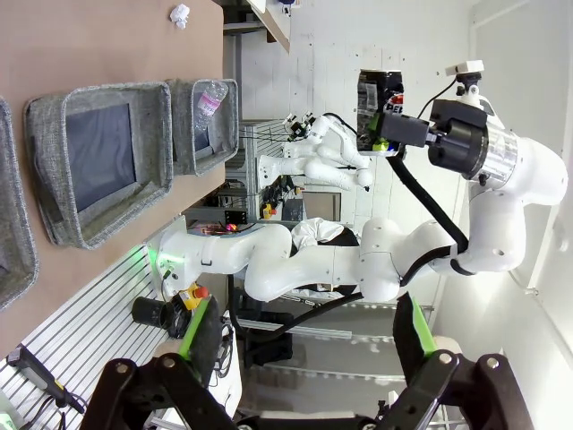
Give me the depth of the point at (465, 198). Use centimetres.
Around 315.6 centimetres.
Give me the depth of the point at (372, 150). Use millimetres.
The depth is 375 millimetres.
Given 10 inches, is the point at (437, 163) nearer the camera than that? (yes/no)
no
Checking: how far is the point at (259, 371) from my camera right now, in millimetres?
3214 millimetres from the camera.
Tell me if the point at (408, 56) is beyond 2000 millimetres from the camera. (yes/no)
yes
